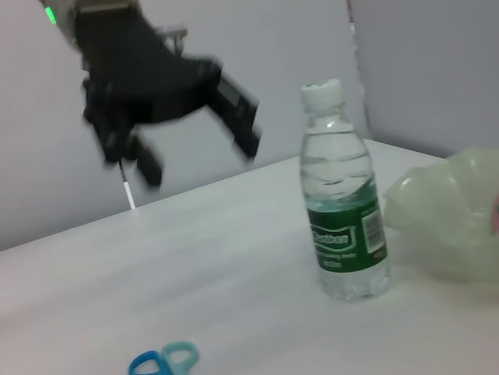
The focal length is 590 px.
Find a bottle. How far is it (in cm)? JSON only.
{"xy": [338, 185], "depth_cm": 44.8}
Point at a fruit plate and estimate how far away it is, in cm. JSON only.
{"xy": [440, 205], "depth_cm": 57.3}
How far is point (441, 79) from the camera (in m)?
0.760
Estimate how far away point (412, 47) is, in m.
0.799
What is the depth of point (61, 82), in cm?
81.6
